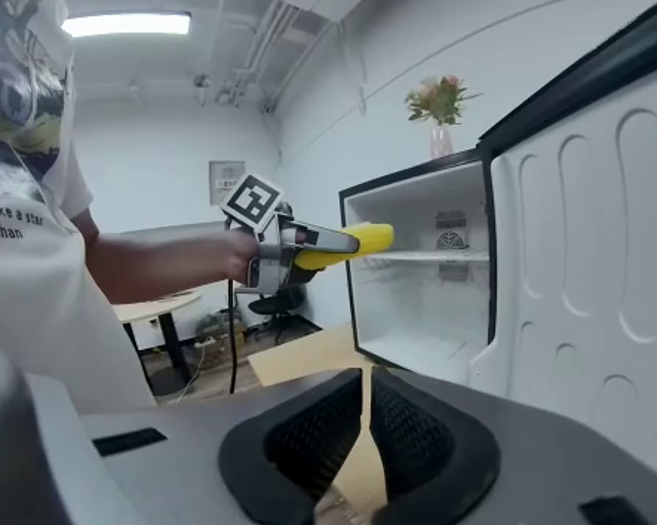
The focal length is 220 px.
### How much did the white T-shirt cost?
I can't tell the shirt's price from a photo.

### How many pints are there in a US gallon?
There are eight pints in a US gallon.

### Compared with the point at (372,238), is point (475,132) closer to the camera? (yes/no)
No

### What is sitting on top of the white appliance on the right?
A vase of flowers.

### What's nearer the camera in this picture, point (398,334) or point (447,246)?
Point (447,246)

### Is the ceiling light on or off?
It's on.

